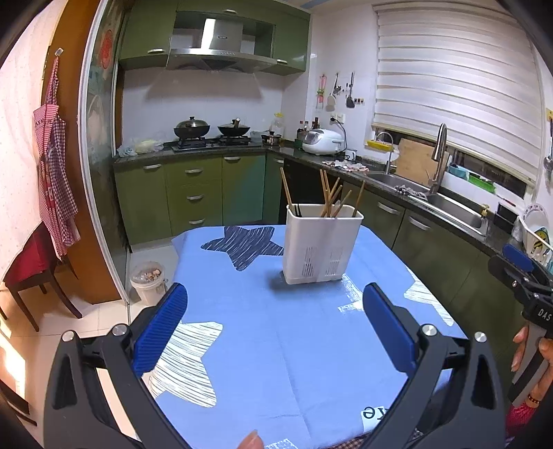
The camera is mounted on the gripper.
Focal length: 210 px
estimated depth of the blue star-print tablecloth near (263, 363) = 0.9 feet
